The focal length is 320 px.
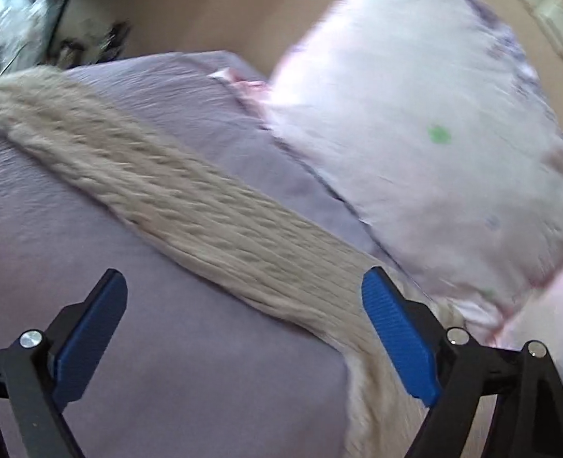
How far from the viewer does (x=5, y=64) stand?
40.8 centimetres

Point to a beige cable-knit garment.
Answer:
(164,182)

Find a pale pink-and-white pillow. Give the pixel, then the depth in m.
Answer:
[429, 109], 0.314 m

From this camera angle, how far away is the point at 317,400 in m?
0.200

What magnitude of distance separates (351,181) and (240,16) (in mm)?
378

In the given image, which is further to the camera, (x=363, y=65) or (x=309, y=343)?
(x=363, y=65)

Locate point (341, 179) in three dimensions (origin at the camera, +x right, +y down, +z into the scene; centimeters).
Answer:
(7.2, -5.8, 36.9)

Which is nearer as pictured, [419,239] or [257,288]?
[257,288]

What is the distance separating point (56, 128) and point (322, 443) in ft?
0.916

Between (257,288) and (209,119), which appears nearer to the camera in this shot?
(257,288)

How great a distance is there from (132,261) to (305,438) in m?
0.157

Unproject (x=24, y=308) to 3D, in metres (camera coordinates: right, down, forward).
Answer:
(-0.119, 0.043, 0.112)

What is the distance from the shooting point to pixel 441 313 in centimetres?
40.2

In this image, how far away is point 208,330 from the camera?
0.180 meters

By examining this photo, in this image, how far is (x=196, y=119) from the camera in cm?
29.2

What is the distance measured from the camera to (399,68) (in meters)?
0.314

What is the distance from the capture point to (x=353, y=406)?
21.6cm

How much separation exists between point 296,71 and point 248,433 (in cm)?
37.8

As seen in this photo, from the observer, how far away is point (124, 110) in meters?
0.228
